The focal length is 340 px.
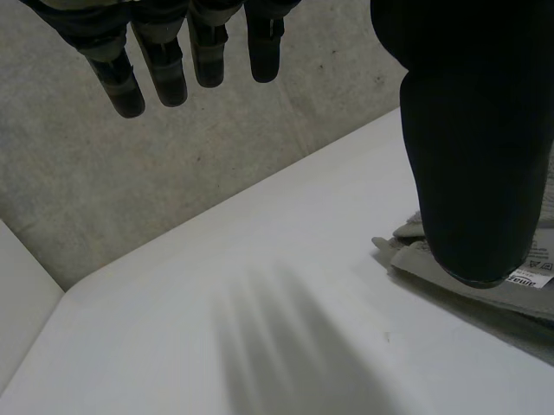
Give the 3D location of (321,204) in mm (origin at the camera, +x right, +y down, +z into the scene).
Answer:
(61, -8, 473)

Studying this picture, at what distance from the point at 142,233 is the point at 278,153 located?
0.324m

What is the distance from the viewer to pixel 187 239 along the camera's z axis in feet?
1.946

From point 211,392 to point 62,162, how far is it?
21.26 inches

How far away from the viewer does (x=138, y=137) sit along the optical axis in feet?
2.079

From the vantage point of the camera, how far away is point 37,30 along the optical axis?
0.549 meters

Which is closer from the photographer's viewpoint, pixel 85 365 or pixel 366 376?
pixel 366 376

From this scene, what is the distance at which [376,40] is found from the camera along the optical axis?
2.334 ft

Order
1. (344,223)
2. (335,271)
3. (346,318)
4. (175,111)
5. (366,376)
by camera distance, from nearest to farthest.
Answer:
(366,376), (346,318), (335,271), (344,223), (175,111)

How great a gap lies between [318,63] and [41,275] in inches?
26.39

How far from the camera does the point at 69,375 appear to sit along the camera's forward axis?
37.3 cm

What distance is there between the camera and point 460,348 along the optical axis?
0.663ft

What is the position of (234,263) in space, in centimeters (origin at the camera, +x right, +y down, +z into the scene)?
(-5.6, 6.8, 43.4)

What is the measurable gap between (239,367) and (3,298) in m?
0.444

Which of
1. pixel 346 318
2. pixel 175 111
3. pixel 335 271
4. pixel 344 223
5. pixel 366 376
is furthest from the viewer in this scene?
pixel 175 111

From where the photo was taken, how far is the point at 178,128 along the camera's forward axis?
649mm

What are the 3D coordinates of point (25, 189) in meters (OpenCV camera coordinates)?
(-0.455, -0.037, 0.608)

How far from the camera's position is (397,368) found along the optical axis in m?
0.209

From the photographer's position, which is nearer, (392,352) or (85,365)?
(392,352)

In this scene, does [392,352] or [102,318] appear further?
[102,318]

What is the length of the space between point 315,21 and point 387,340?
63.4 cm

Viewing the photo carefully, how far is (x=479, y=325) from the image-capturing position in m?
0.210

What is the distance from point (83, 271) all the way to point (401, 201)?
2.022ft
